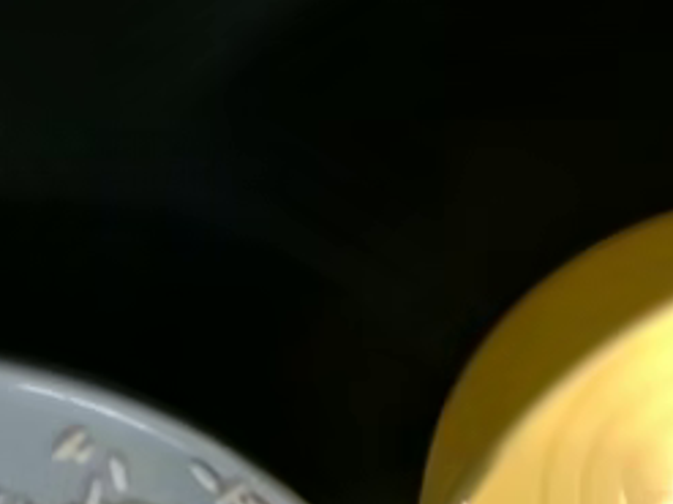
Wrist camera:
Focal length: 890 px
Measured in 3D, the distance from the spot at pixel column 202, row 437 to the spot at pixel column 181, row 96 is 5.6 centimetres.
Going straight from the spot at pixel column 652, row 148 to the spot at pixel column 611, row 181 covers 0.8 centimetres.
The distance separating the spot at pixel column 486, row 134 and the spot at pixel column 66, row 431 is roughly 8.2 centimetres.
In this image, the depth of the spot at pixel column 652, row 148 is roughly 13.9 centimetres.
